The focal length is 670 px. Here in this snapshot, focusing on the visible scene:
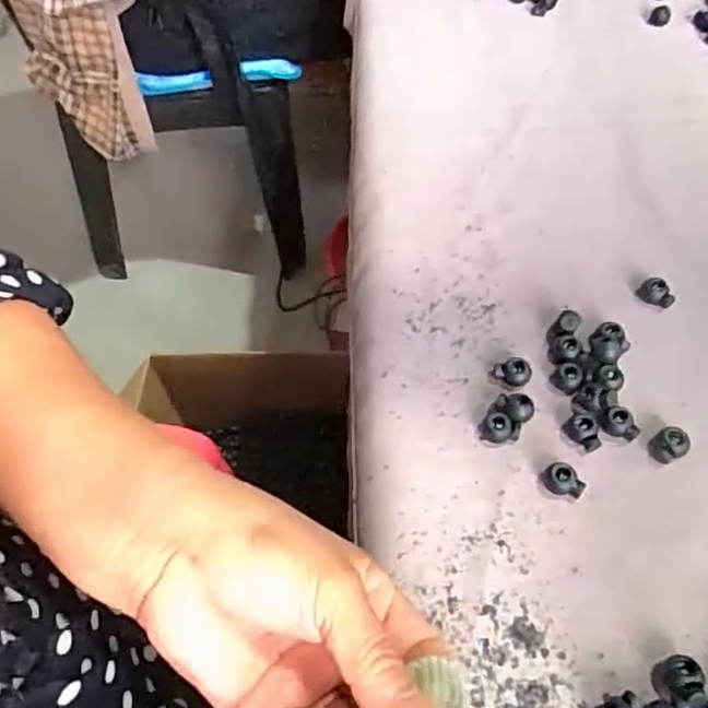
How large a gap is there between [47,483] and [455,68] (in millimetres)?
445

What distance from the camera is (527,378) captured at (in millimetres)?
363

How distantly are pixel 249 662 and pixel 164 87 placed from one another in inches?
34.00

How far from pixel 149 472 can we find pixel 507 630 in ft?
0.561

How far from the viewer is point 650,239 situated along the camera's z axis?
436 mm

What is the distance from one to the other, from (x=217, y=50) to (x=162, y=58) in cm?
9.2

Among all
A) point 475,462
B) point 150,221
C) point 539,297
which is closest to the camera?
point 475,462

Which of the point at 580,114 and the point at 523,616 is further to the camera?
the point at 580,114

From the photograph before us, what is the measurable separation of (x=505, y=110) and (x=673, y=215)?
0.482ft

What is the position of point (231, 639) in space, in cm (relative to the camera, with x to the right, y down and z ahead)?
(-4.4, 10.2, 24.0)

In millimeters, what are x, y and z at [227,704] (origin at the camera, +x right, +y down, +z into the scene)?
(-46, 128, 246)

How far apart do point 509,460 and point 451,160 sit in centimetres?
23.0

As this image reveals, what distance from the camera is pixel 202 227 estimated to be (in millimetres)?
1384

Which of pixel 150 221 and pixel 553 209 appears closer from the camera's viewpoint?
pixel 553 209

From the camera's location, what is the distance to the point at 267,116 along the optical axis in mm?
962

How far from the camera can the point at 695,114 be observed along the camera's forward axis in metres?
0.510

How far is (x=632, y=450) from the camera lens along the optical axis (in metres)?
0.346

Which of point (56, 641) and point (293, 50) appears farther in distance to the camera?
point (293, 50)

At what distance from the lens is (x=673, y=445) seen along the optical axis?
336 millimetres

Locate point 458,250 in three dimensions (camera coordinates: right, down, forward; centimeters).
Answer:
(6.7, -6.6, 43.1)

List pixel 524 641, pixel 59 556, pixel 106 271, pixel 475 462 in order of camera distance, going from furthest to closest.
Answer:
pixel 106 271, pixel 475 462, pixel 524 641, pixel 59 556

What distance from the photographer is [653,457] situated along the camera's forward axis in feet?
1.113

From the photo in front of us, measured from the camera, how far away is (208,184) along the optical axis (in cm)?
136.0
